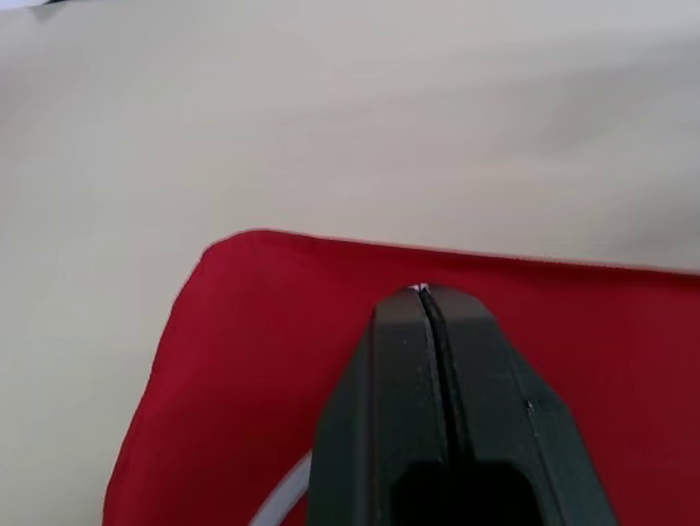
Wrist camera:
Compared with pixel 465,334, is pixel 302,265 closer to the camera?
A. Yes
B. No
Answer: B
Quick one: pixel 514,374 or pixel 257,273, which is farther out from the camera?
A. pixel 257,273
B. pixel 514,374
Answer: A
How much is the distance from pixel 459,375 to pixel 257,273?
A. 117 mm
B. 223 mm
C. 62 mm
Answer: C
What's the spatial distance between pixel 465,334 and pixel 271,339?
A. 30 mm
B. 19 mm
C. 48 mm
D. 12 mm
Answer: C
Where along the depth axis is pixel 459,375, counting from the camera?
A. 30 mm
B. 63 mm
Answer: B
